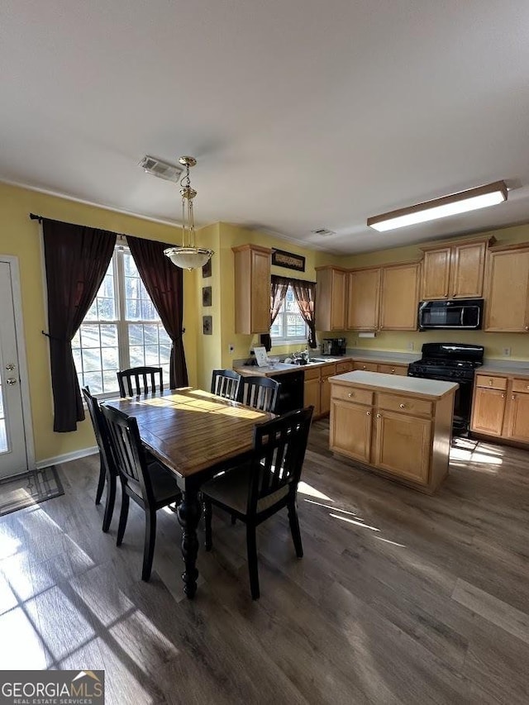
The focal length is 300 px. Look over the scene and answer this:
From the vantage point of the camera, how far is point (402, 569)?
185 cm

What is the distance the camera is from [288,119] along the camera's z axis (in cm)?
189

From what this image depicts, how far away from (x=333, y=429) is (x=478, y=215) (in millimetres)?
3075

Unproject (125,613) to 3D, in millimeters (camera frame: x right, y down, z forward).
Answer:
(-732, 1372, 1562)

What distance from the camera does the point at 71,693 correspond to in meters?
1.24

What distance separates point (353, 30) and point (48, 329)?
3.30 metres

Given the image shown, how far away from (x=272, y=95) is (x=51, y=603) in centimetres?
308

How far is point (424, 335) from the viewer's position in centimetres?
479

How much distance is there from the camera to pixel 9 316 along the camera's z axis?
2.80 metres

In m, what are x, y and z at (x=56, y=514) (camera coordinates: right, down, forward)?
(-1.64, 1.28, 2.35)

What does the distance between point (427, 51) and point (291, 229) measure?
9.13 feet

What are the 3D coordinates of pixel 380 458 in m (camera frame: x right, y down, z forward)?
(1.13, 1.03, 2.88)

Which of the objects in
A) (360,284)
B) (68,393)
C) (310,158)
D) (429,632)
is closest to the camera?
(429,632)

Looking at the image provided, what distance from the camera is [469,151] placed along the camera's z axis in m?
2.23

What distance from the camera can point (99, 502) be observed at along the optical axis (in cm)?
247

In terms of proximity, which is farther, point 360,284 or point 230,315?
point 360,284

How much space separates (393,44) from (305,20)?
0.44m

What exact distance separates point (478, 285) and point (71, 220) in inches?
195

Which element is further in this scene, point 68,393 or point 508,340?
point 508,340

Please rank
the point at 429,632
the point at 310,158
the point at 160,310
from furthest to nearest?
the point at 160,310 → the point at 310,158 → the point at 429,632

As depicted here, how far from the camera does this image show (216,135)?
2.05 meters

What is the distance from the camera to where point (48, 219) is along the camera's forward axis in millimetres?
2906

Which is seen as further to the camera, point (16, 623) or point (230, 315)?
point (230, 315)
